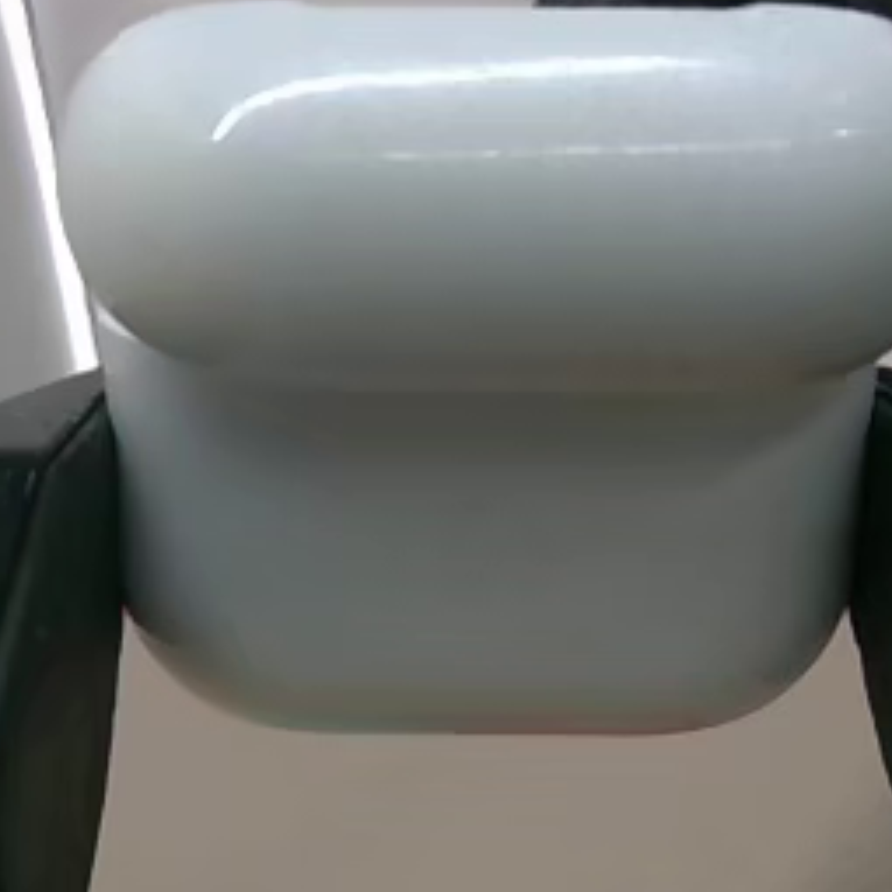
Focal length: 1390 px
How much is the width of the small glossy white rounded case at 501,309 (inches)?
1.8 in.
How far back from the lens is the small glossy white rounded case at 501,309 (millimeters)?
74 mm.
